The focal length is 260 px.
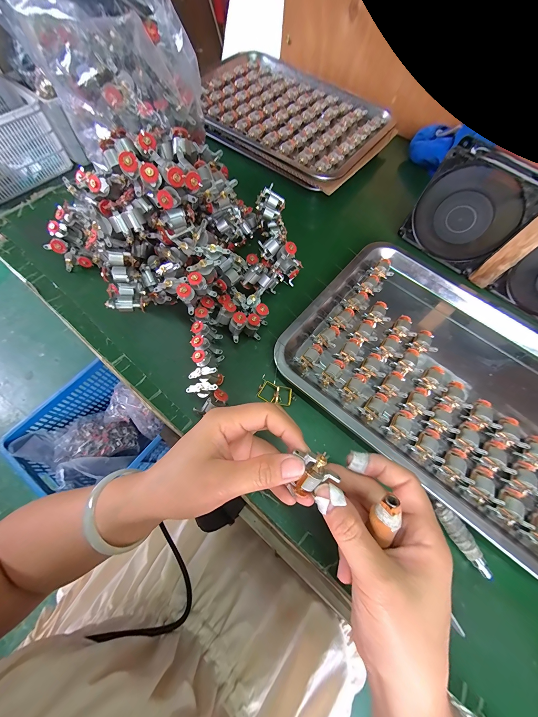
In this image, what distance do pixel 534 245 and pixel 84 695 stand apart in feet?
1.805

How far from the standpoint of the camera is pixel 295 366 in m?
0.309

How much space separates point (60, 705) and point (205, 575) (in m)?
0.214

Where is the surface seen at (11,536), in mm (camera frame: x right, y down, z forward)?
(-217, 150, 218)

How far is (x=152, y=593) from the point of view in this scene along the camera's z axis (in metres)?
0.306

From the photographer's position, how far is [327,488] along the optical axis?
0.167 metres

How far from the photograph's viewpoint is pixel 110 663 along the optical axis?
172 millimetres

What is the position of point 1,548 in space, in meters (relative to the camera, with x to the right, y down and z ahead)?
(-0.221, 0.157, 0.215)

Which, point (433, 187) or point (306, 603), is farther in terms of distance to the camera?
point (306, 603)

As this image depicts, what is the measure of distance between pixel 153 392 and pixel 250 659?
0.311 metres

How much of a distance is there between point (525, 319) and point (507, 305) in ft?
0.096

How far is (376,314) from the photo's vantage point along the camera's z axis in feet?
1.061

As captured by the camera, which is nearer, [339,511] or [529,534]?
[339,511]

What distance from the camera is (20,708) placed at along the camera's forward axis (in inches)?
5.46

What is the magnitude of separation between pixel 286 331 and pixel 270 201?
0.175 meters

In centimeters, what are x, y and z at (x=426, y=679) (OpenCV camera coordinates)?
(7.6, 15.6, 12.6)

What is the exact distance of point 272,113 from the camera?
449 millimetres

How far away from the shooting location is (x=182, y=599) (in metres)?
0.300

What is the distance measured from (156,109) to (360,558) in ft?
1.333

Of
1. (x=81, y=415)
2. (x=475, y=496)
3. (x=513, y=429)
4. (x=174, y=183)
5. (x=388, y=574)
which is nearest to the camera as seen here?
(x=388, y=574)

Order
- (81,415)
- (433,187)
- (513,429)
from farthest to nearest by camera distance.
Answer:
(81,415) > (433,187) > (513,429)

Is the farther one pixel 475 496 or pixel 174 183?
pixel 475 496

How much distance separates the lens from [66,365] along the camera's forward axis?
1.042 metres
